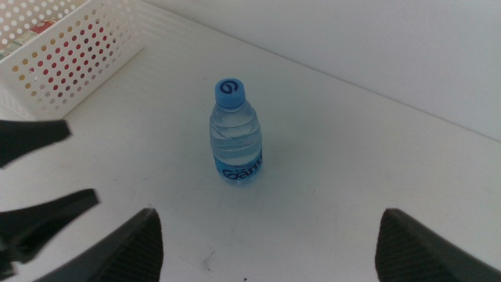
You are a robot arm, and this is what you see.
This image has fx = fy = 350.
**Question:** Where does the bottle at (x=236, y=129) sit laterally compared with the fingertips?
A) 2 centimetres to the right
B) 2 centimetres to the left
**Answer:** B

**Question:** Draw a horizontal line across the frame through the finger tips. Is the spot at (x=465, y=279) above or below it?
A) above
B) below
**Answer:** B

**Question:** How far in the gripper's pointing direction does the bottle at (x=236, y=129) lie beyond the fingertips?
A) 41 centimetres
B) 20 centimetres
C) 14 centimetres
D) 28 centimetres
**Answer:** D

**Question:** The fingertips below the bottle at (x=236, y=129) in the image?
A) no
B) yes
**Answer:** B

